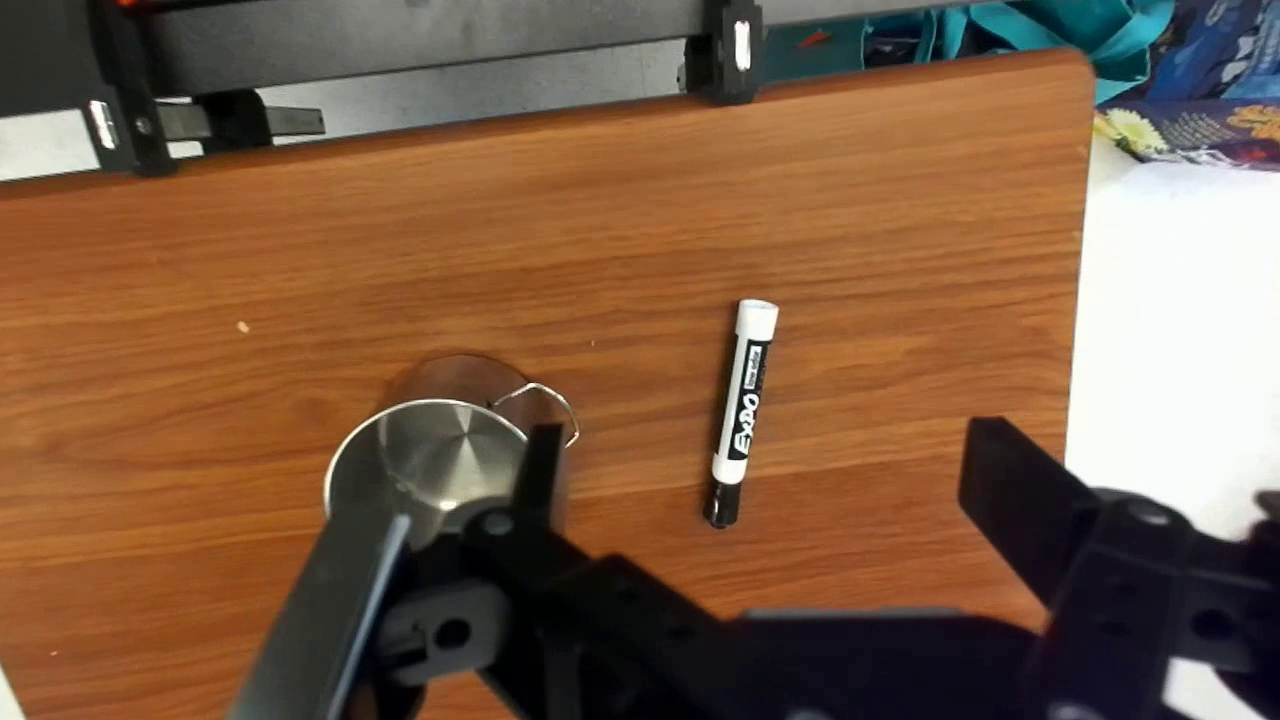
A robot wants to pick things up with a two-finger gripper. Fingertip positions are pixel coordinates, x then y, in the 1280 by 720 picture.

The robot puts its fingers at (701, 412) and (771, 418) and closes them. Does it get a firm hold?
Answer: Yes

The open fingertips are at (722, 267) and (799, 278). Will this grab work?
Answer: No

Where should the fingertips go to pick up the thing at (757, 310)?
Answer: [[700, 413], [772, 419]]

